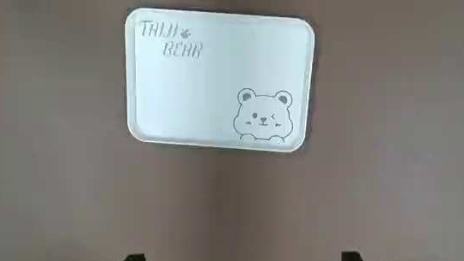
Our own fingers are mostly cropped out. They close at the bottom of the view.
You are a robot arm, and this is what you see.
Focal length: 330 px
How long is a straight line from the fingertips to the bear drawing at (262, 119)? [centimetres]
The distance separating the bear drawing at (262, 119) from the fingertips is 42.7 cm.
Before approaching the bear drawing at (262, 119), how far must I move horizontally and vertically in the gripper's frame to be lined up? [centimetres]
Aligning the claw with the bear drawing at (262, 119) in the end effector's frame takes 0.3 cm right and 3.9 cm up.
